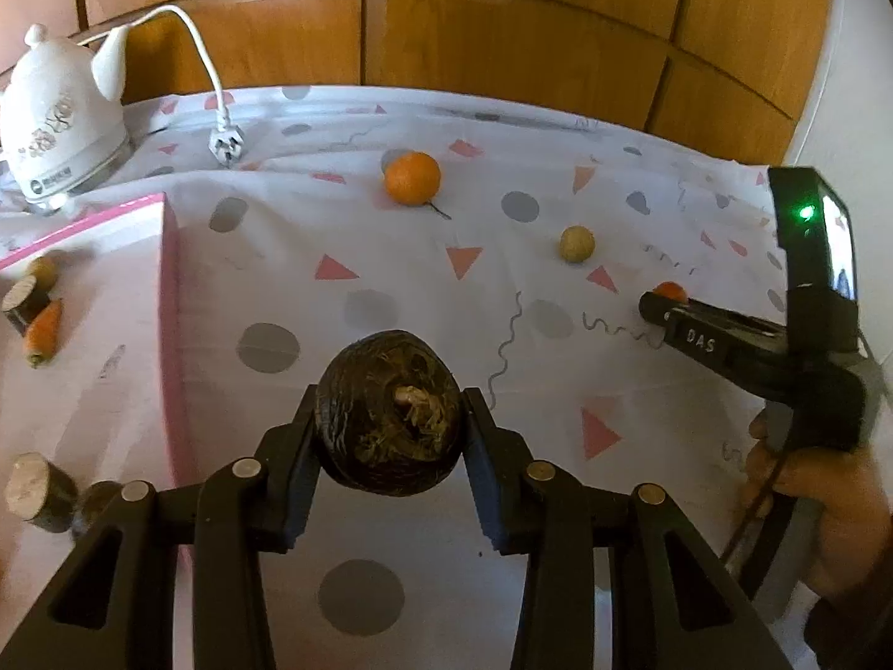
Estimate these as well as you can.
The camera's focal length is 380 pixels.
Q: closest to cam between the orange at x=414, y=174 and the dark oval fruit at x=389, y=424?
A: The dark oval fruit is nearer the lens.
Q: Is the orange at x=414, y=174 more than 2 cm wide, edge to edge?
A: Yes.
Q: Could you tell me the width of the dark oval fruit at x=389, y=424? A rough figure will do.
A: It measures about 4 cm.
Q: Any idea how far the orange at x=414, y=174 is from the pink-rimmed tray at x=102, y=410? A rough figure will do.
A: Roughly 24 cm.
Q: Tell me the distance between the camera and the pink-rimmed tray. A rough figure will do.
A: That's 14 cm.
